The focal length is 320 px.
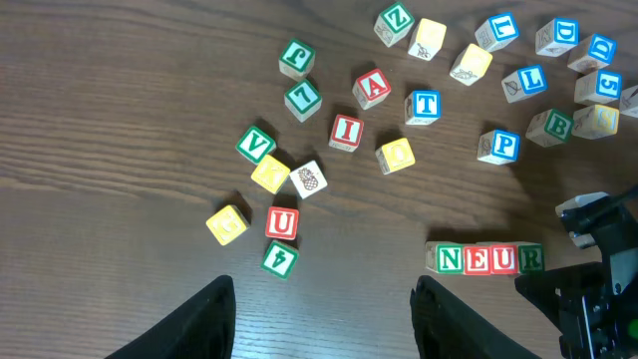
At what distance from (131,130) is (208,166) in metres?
0.09

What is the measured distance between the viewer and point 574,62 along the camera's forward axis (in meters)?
0.39

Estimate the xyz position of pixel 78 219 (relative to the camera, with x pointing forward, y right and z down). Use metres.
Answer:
(0.341, -0.259, 0.043)

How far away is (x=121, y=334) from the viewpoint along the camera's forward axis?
1.094 feet

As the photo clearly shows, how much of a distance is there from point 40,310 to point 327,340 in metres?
0.30

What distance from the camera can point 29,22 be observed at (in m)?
0.36

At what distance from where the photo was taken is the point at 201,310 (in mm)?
71

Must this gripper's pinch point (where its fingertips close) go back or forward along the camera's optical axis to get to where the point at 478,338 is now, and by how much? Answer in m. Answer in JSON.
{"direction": "back", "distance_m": 0.035}

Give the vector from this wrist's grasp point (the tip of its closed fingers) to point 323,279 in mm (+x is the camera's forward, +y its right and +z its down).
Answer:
(260, 3, 76)

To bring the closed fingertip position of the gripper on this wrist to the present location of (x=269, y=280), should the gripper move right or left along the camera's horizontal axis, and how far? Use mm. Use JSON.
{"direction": "left", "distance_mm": 55}

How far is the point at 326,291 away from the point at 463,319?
0.994 ft

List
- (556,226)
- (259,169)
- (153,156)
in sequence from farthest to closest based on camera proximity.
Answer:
(556,226) → (153,156) → (259,169)

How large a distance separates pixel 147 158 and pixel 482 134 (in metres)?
0.39

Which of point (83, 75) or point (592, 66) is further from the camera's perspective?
point (592, 66)

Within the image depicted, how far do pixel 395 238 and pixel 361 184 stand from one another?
0.235 feet

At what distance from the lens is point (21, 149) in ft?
1.13

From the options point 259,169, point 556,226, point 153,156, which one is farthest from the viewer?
point 556,226

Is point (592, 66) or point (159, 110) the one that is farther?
point (592, 66)

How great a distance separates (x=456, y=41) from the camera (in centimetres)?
39.5

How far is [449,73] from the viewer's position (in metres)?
0.39

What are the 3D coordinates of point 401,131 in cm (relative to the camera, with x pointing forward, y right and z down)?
(37.9, 9.3, -5.7)

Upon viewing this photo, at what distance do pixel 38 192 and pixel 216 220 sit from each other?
0.20m

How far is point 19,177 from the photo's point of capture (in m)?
0.34

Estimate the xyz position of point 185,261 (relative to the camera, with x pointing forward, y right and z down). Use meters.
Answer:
(0.346, -0.145, 0.088)

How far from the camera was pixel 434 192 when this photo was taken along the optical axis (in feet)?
1.23

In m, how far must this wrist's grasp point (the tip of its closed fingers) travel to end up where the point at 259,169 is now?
0.25

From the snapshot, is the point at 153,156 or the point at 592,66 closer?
the point at 153,156
